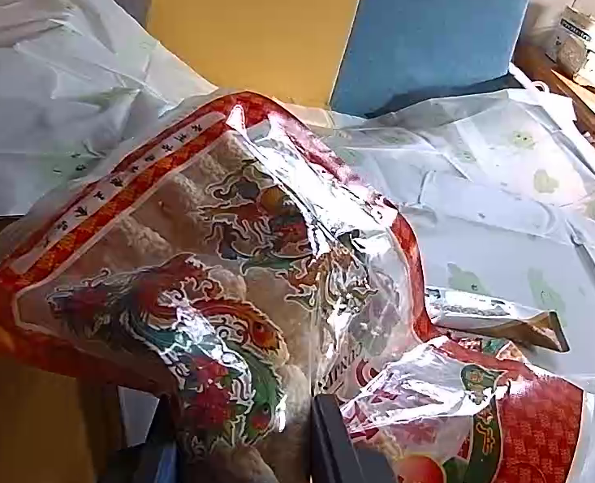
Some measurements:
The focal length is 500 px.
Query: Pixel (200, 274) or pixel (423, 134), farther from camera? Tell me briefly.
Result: Looks like pixel (423, 134).
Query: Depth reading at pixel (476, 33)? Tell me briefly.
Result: Estimated at 928 mm.
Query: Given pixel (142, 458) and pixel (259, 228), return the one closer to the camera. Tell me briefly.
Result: Pixel (142, 458) is nearer the lens.
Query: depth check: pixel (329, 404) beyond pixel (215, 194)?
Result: nope
